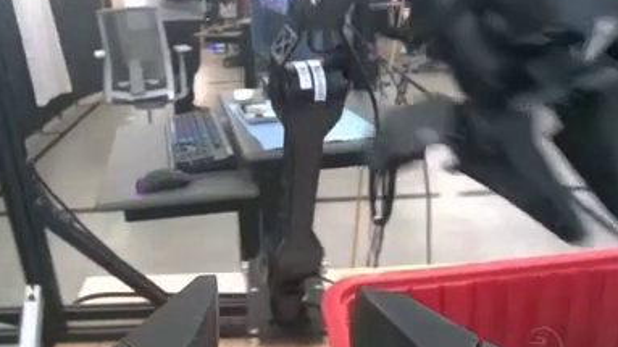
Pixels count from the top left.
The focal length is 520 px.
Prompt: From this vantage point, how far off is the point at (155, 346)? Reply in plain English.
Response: From the viewpoint of this photo, the point at (155, 346) is 0.07 m away.

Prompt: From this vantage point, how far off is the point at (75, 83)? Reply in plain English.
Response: From the viewpoint of this photo, the point at (75, 83) is 4.76 m away.

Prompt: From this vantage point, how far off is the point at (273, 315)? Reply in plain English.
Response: From the viewpoint of this photo, the point at (273, 315) is 0.78 m away.

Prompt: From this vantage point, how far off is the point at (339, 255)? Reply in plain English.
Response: From the viewpoint of this photo, the point at (339, 255) is 2.44 m away.

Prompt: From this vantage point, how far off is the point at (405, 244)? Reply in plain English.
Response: From the viewpoint of this photo, the point at (405, 244) is 2.77 m away.

